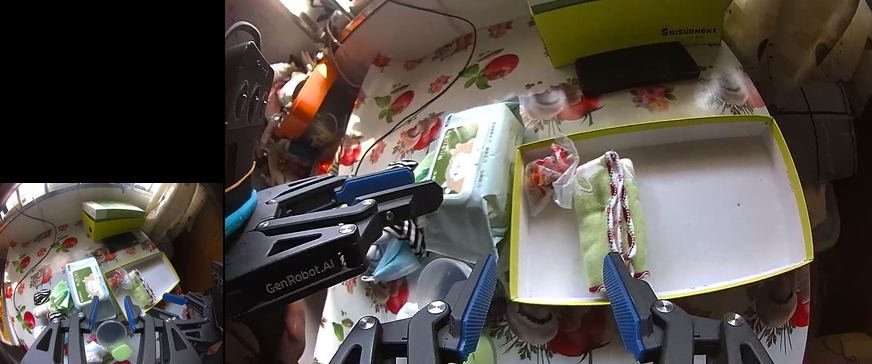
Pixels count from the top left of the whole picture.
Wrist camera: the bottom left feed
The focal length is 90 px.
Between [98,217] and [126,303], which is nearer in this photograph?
[126,303]

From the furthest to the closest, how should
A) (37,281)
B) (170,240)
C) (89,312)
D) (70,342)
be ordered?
(170,240)
(37,281)
(89,312)
(70,342)

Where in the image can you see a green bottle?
[121,352]

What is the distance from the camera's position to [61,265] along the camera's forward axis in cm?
26.7

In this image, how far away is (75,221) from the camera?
1.181 ft

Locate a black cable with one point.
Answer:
(40, 261)

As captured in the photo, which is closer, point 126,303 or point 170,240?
point 126,303

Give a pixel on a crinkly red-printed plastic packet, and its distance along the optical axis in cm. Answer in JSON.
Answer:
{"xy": [118, 279], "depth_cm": 23.8}

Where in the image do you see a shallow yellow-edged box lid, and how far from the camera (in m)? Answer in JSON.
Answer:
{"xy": [170, 266], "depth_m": 0.305}

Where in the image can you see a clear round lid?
(111, 332)

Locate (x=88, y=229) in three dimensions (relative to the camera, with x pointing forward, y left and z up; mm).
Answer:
(314, 94, 196)

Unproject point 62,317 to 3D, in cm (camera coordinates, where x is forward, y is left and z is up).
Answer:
(16.8, 11.7, -9.9)

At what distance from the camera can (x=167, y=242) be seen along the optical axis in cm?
61.2

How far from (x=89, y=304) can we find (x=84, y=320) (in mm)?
102

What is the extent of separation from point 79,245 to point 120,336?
0.336 m

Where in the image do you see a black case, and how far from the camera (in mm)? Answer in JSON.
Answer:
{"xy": [121, 241], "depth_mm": 337}

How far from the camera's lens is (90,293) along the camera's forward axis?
0.597ft

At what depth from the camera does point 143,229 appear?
413mm

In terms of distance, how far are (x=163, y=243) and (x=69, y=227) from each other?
0.721 meters

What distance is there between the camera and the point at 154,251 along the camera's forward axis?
1.187ft

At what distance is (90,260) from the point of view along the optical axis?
0.731 ft

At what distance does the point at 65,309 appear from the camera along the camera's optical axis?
18.3cm

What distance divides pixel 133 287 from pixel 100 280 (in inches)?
3.96
